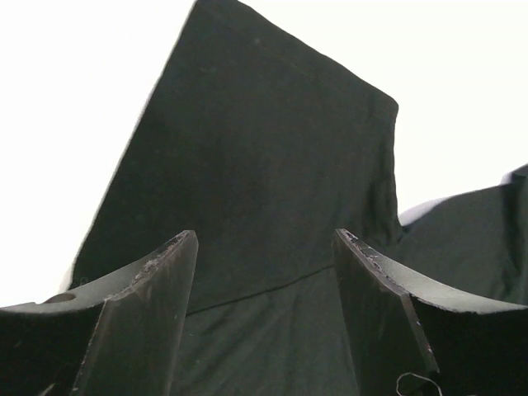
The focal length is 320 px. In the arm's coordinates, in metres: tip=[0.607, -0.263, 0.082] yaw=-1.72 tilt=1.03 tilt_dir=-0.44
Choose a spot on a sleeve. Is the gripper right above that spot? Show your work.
Sleeve: pixel (264, 165)
Where the gripper would land: (221, 231)
Offset right in the image ≈ 0.031 m
Offset up in the image ≈ 0.045 m
Image right, in the arm's axes = (cos(yaw), sin(yaw)) = (cos(-1.72), sin(-1.72)) = (-0.149, -0.989)
Image up, in the arm's axes = (-sin(yaw), cos(yaw)) = (0.989, -0.149)
Move = offset right × image right + offset up × image up = 0.031 × (-0.149, -0.989) + 0.045 × (0.989, -0.149) = (0.040, -0.037) m
Target = tip + move = (0.607, -0.263) + (0.040, -0.037) = (0.647, -0.300) m
Length of the move = √(0.040² + (-0.037)²) = 0.054 m
Lined up (within 0.02 m)? 0.054 ≥ 0.02, so no
